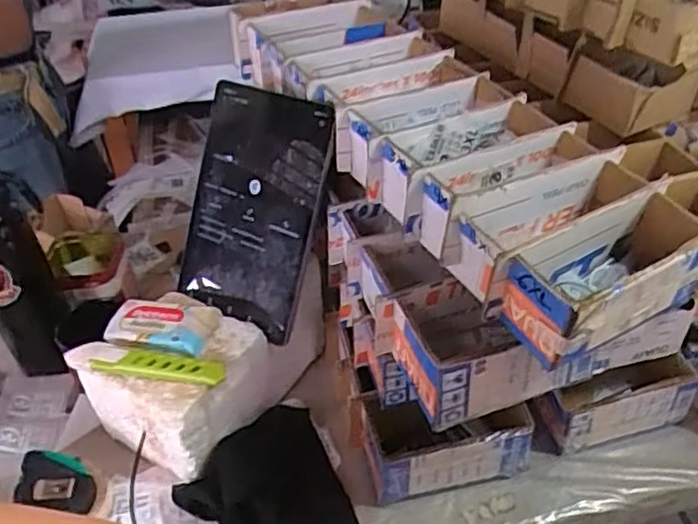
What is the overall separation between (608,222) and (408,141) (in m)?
0.198

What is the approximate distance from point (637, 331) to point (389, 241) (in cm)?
27.6

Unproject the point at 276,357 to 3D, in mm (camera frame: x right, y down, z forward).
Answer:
(-77, 101, 709)

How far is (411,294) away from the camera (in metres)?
0.558

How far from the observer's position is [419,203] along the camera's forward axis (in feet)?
1.853

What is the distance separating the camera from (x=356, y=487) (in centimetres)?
69.4

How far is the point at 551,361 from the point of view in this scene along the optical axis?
0.477 meters

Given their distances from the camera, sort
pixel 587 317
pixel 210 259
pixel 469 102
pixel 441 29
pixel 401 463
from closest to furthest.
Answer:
pixel 587 317
pixel 401 463
pixel 469 102
pixel 210 259
pixel 441 29

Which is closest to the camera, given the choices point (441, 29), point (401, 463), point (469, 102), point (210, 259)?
point (401, 463)

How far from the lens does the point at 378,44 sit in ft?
2.532

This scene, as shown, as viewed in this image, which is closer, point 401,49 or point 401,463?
point 401,463

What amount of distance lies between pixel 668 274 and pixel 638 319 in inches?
1.66

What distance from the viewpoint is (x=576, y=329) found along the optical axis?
443 mm

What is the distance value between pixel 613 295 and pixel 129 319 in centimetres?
48.5

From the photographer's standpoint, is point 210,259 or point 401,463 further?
point 210,259

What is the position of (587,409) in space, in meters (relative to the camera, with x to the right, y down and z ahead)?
(0.239, 0.147, 0.654)

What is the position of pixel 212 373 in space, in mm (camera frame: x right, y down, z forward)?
(-131, 107, 644)

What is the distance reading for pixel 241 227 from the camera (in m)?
0.731

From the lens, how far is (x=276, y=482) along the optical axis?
632 mm

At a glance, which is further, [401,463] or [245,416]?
[245,416]

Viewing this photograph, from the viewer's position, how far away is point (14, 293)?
0.714m

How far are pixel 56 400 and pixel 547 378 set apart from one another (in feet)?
1.821

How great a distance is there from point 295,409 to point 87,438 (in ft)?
0.727
